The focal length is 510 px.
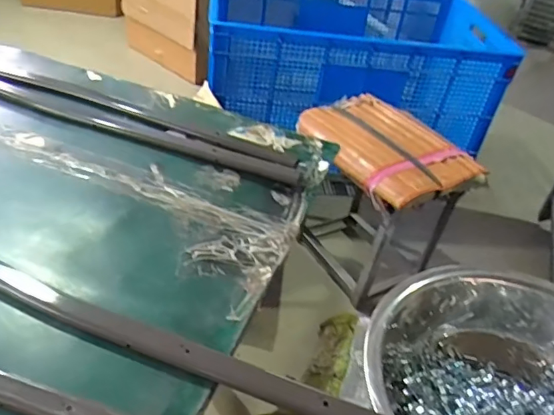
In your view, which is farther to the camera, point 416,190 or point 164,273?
point 416,190

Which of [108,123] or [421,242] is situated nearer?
[108,123]

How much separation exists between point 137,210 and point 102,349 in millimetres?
219

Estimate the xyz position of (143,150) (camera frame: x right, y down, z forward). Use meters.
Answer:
(-0.208, -0.089, 0.793)

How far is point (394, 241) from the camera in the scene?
69.48 inches

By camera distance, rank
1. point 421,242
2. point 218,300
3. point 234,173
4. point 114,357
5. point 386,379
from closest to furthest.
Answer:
point 114,357, point 218,300, point 386,379, point 234,173, point 421,242

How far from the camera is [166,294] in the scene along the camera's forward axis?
578 millimetres

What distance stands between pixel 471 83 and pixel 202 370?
160.4 centimetres

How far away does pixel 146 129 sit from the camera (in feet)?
2.768

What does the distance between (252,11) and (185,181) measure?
169.8cm

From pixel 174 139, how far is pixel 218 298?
0.334m

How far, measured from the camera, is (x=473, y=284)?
28.40 inches

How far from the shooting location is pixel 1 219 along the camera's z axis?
63.6cm

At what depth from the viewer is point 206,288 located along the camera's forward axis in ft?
1.958

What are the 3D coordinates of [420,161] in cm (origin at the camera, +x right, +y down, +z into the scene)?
(37.6, -12.2, 135.5)

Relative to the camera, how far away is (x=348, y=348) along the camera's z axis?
0.715 m

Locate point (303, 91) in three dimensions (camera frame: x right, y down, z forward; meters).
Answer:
(0.091, -0.405, 1.786)

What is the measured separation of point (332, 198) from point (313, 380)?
4.886ft

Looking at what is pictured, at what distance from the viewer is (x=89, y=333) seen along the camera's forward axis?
521 mm

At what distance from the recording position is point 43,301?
54.2cm

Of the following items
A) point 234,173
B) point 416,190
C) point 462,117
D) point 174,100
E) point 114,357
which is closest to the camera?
point 114,357

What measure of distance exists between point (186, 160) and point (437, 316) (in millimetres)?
444
